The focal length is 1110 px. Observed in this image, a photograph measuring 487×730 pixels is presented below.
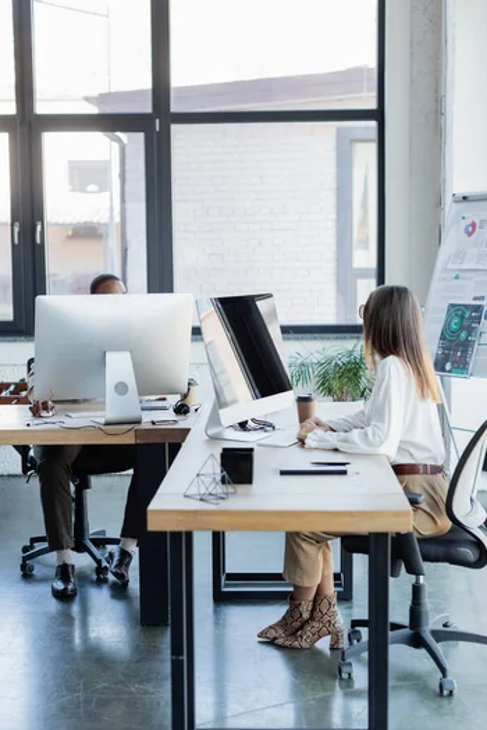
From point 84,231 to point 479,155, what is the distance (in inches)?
92.6

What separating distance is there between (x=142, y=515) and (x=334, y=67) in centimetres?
354

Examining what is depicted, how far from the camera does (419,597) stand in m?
3.43

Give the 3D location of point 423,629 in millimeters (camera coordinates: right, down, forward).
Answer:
(561, 824, 3447)

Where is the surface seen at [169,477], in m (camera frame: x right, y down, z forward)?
(-0.20, 0.30, 2.99)

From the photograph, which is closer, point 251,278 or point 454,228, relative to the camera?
point 454,228

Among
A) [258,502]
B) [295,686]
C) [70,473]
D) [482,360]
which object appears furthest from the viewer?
[482,360]

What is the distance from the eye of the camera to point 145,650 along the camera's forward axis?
12.0 feet

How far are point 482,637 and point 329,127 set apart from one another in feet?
12.7

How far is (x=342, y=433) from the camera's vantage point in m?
3.45

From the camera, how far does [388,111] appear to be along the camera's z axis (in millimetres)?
6465

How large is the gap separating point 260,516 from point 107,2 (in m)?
4.71

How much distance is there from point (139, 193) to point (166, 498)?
13.5 ft

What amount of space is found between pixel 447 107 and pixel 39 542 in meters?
3.23

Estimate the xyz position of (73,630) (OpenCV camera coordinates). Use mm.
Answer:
(-595, 927, 3874)

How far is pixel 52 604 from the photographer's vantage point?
4.18 meters

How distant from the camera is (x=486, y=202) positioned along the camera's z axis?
18.1 ft

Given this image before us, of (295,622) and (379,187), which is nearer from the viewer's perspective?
(295,622)

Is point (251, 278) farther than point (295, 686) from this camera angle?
Yes

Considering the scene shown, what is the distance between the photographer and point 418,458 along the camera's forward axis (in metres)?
3.40

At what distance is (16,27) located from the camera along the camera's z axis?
653cm

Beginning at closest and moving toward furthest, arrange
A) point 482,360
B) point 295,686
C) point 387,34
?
1. point 295,686
2. point 482,360
3. point 387,34

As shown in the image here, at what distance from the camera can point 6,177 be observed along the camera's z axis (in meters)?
6.66
